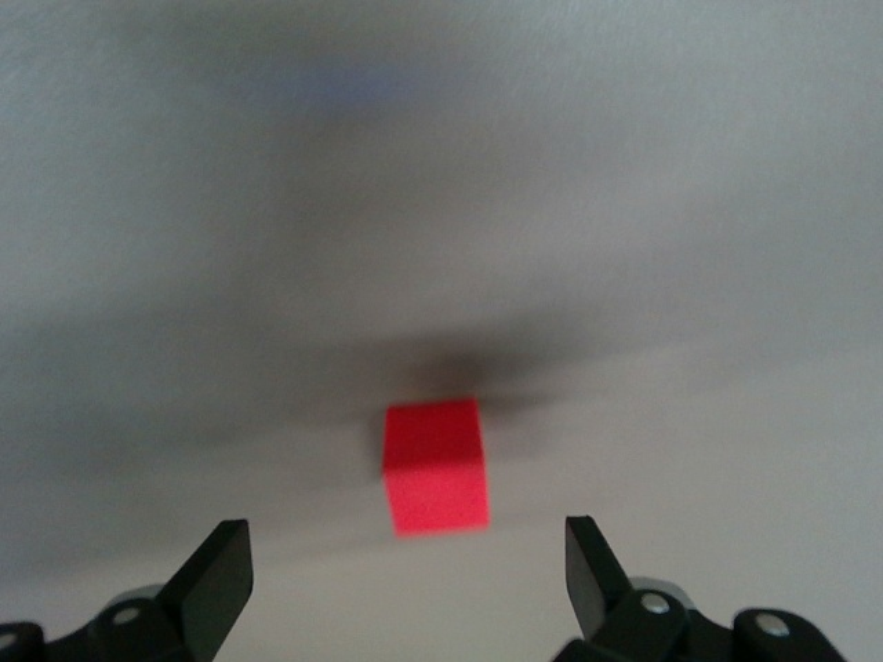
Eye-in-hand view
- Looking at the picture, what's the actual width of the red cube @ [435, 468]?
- 3.3 cm
